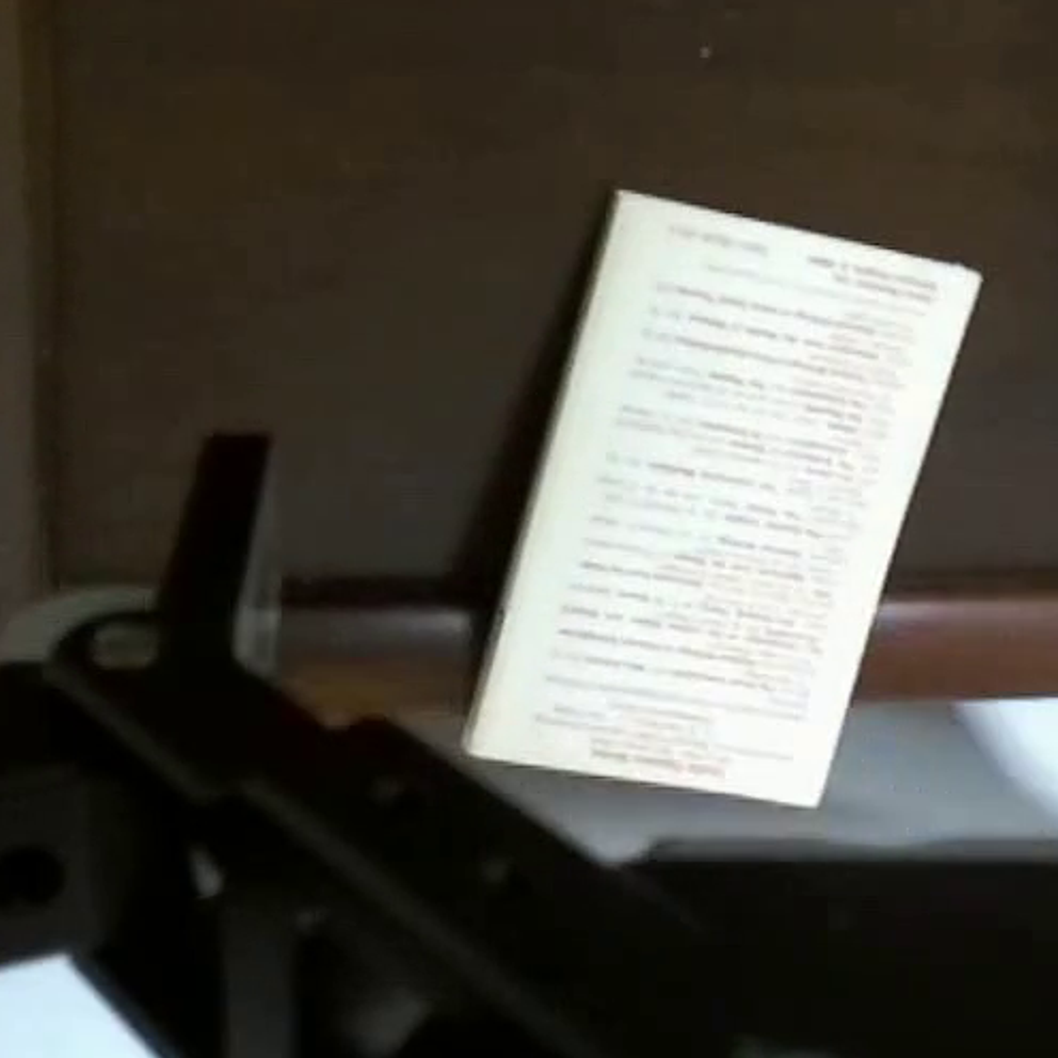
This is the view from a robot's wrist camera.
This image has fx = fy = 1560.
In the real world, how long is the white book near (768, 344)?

18.6 centimetres.

